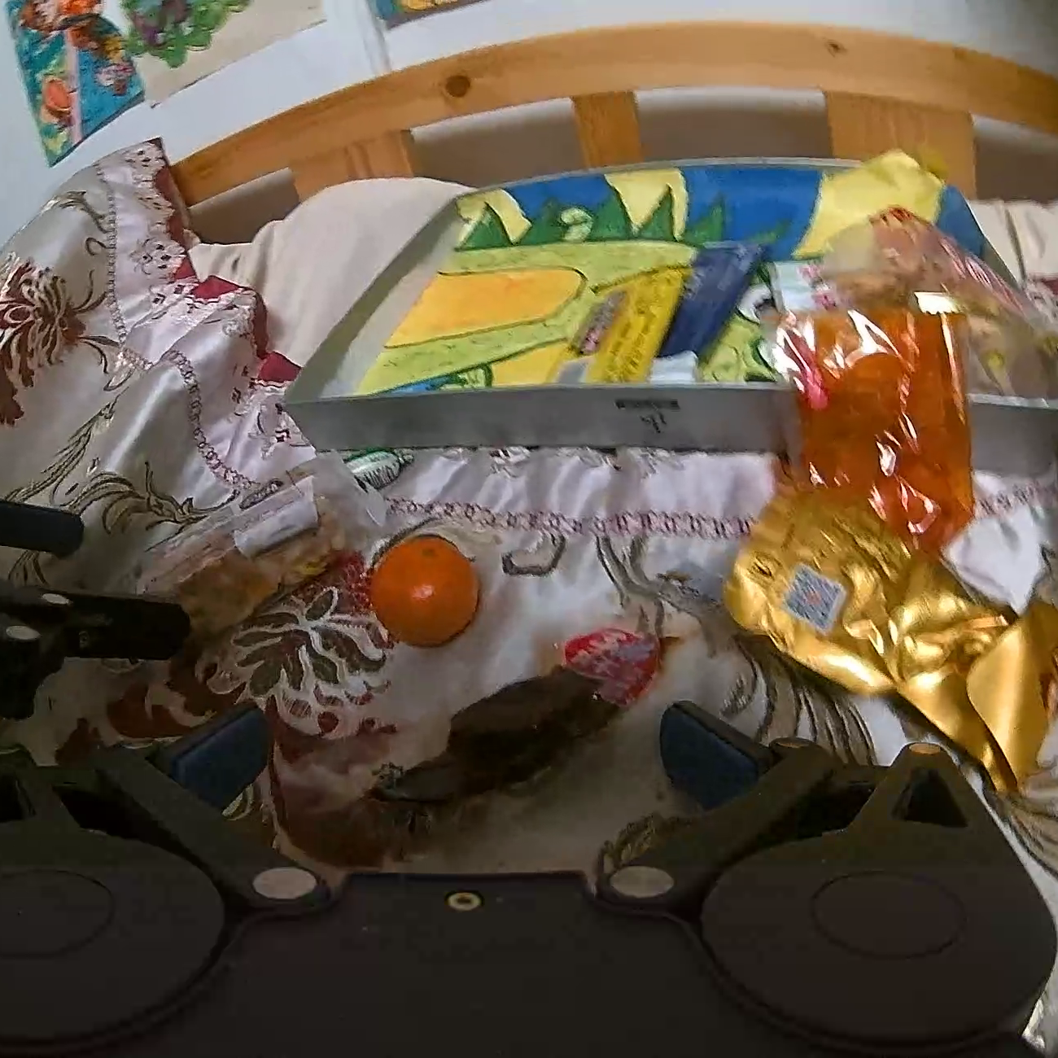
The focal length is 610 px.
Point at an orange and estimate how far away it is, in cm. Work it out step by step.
Position in the image: (423, 589)
Edges: (386, 553), (463, 630)
Apparent span = sqrt((463 - 386)^2 + (630 - 553)^2) = 109 px
Physical span: about 3.5 cm
Depth = focal length * physical span / apparent span = 610 * 3.5 / 109 = 19.6 cm
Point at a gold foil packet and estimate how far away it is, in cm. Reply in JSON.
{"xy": [880, 618], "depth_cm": 11.6}
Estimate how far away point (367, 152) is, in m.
0.422
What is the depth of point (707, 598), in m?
0.172
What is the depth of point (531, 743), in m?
0.149
